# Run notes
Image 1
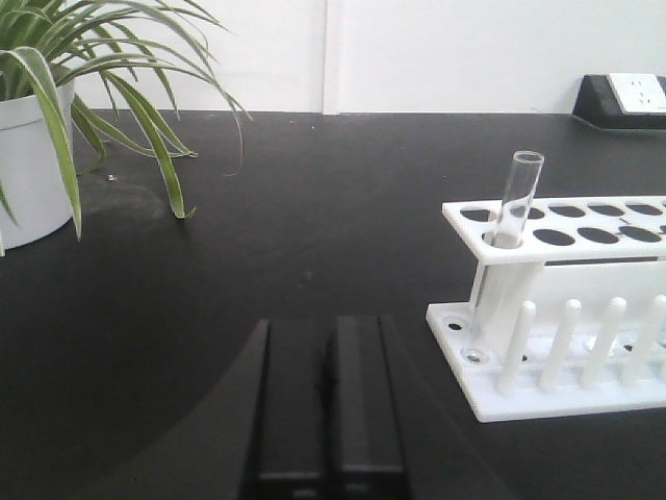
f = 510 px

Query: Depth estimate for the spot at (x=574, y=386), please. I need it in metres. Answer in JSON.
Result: {"result_m": 0.325}
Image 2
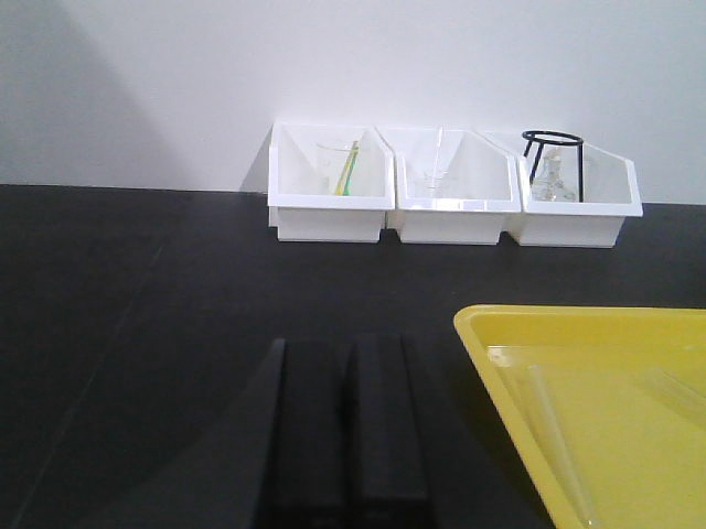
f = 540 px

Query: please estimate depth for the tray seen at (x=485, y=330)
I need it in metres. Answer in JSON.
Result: {"result_m": 0.467}
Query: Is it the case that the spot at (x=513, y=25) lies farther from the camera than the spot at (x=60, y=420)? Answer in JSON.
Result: {"result": true}
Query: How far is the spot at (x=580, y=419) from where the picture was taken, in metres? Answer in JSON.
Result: {"result_m": 0.395}
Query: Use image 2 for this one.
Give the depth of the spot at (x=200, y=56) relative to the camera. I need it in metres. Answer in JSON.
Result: {"result_m": 0.777}
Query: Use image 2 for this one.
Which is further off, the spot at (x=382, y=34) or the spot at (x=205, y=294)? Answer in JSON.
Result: {"result": "spot at (x=382, y=34)"}
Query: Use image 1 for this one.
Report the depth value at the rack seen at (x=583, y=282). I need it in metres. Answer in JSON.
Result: {"result_m": 0.327}
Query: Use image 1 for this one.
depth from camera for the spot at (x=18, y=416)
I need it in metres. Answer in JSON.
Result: {"result_m": 0.294}
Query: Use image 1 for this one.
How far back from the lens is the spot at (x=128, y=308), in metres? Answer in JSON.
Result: {"result_m": 0.380}
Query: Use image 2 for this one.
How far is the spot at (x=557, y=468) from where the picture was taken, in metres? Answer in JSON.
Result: {"result_m": 0.347}
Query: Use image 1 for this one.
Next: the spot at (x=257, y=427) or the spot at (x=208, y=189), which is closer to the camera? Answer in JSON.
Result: {"result": "spot at (x=257, y=427)"}
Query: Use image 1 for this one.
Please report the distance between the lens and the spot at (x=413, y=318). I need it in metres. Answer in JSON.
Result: {"result_m": 0.385}
